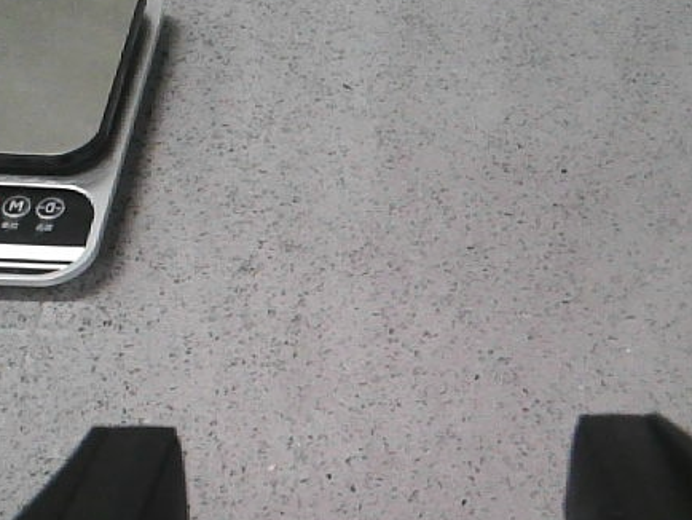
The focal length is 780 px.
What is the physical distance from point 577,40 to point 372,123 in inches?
5.73

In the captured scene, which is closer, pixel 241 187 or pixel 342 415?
pixel 342 415

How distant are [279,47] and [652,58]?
21.9 centimetres

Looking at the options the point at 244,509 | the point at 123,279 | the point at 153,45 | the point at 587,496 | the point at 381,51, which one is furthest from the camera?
the point at 381,51

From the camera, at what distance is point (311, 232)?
375 mm

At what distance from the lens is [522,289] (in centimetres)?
35.8

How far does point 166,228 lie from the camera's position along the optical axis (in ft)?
1.22

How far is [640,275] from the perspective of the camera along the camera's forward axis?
14.40 inches

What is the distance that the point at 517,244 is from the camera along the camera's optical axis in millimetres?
375

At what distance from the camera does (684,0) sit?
0.50m

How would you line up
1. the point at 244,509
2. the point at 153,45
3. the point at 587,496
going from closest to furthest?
1. the point at 587,496
2. the point at 244,509
3. the point at 153,45

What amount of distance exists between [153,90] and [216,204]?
0.09 m

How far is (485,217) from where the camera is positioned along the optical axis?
15.13 inches

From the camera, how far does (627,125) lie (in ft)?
1.40

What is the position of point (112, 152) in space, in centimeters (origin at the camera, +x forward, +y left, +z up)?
(37.0, 10.9, 5.0)

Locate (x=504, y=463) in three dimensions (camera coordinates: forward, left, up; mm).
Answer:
(308, -62, -80)

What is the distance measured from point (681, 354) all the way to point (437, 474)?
12.4cm

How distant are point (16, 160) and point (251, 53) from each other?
155 mm

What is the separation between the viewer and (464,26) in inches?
18.70

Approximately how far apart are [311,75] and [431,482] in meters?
0.24

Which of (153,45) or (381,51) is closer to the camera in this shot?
(153,45)

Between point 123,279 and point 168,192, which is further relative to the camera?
point 168,192

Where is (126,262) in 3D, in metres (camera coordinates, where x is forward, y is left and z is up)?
(0.360, 0.100, -0.001)
